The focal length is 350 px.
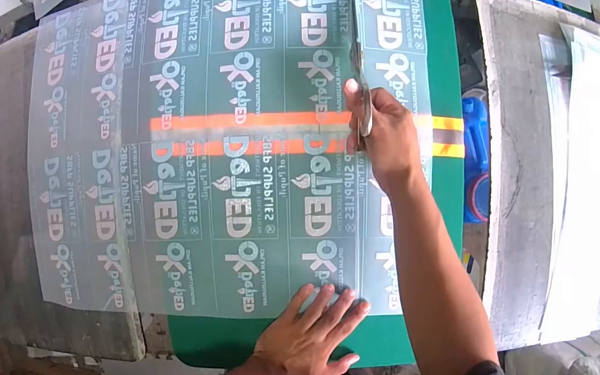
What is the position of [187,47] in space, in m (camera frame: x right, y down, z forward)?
(-0.146, -0.188, 0.424)

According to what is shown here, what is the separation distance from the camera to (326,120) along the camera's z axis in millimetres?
427

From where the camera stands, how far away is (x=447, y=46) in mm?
421

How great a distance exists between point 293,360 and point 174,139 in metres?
0.316

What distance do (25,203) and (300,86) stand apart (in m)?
0.456

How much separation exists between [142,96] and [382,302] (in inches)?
16.52

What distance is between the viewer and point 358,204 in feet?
1.414

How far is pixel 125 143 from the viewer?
432 millimetres

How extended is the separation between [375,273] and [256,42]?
0.332 metres

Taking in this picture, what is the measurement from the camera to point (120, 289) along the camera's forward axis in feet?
1.441

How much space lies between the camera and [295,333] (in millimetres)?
407

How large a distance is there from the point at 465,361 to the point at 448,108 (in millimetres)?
309

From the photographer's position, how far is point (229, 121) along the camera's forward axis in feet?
1.399

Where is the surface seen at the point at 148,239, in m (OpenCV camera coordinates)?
(-0.203, 0.065, 0.438)

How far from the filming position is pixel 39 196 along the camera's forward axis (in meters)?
0.438

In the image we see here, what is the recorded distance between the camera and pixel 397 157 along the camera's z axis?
0.339 m

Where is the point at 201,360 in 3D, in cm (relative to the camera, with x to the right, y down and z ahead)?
(-14.8, 25.0, 46.0)

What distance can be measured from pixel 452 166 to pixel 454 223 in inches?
2.97
